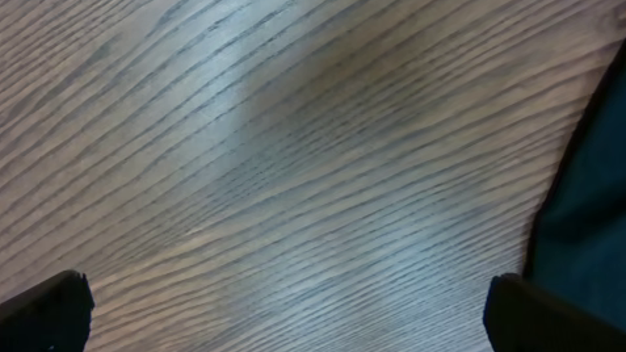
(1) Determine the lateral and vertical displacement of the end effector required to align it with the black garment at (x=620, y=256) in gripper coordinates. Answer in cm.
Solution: right: 20, down: 10
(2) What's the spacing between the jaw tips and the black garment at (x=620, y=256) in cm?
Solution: 26
